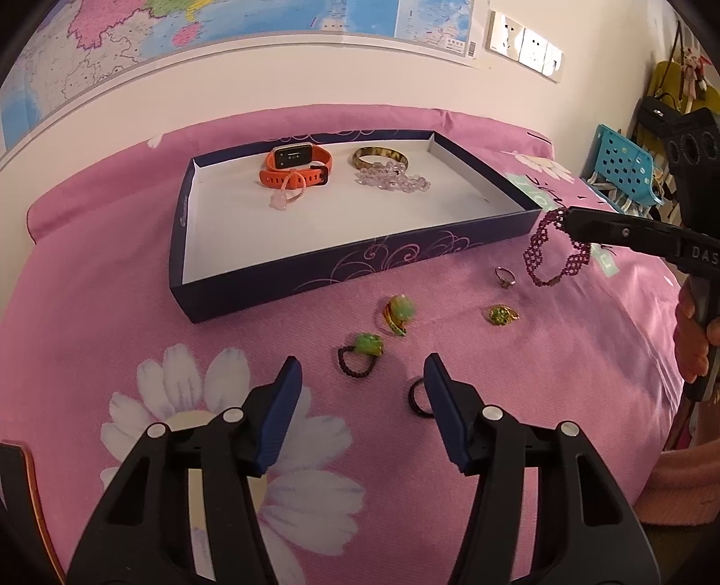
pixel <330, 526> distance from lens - 8.4cm
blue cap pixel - Blue cap not visible
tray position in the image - <314, 279>
